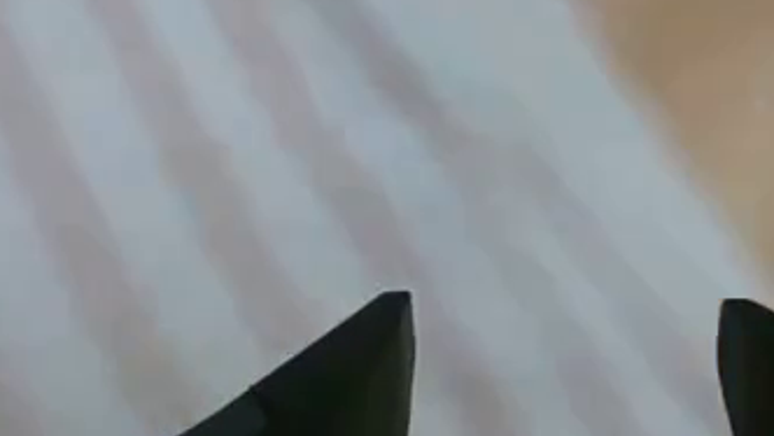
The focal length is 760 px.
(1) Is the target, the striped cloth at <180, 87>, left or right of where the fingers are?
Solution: left
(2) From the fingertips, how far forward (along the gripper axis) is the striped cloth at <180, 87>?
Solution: 114 mm
